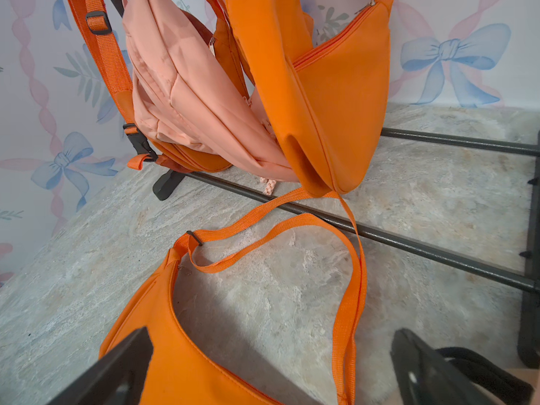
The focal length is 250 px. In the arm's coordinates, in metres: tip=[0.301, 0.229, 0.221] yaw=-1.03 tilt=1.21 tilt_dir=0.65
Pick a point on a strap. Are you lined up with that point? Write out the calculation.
Strap: pixel (351, 307)
Where the gripper would land if it went straight down: (333, 403)
Offset right in the picture ≈ 0.032 m
Offset up in the picture ≈ 0.075 m
Picture right, in the arm's axes = (cos(yaw), sin(yaw)) = (cos(-1.03), sin(-1.03)) = (0.515, -0.857)
Picture up, in the arm's axes = (-sin(yaw), cos(yaw)) = (0.857, 0.515)
Move = offset right · picture right + offset up · picture up = 0.032 · (0.515, -0.857) + 0.075 · (0.857, 0.515) = (0.081, 0.011) m
Goal = tip + move = (0.301, 0.229) + (0.081, 0.011) = (0.382, 0.240) m
Distance to move = √(0.081² + 0.011²) = 0.082 m
Lined up (within 0.02 m)? 0.082 ≥ 0.02, so no
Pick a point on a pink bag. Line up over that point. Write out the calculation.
Pink bag: pixel (192, 110)
Where the gripper would land if it went straight down: (333, 403)
Offset right in the picture ≈ -0.083 m
Offset up in the picture ≈ 0.192 m
Picture right, in the arm's axes = (cos(yaw), sin(yaw)) = (cos(-1.03), sin(-1.03)) = (0.515, -0.857)
Picture up, in the arm's axes = (-sin(yaw), cos(yaw)) = (0.857, 0.515)
Move = offset right · picture right + offset up · picture up = -0.083 · (0.515, -0.857) + 0.192 · (0.857, 0.515) = (0.122, 0.170) m
Goal = tip + move = (0.301, 0.229) + (0.122, 0.170) = (0.423, 0.399) m
Distance to move = √(0.122² + 0.170²) = 0.209 m
Lined up before moving (within 0.02 m)? 0.209 ≥ 0.02, so no
